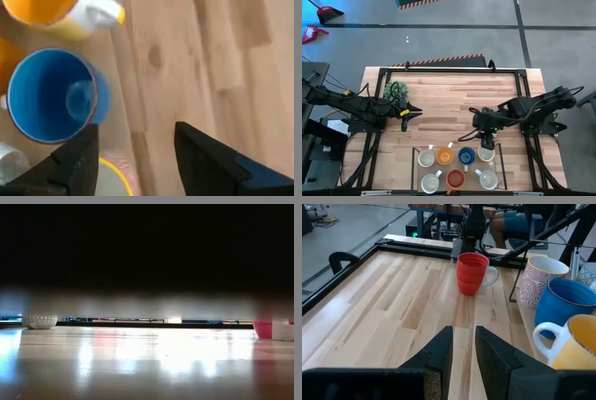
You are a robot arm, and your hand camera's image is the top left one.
In gripper coordinates, the offset from the fingertips to the patterned cream mug at (117,186) is 0.8 cm to the left, 8.8 cm down and 6.6 cm forward.
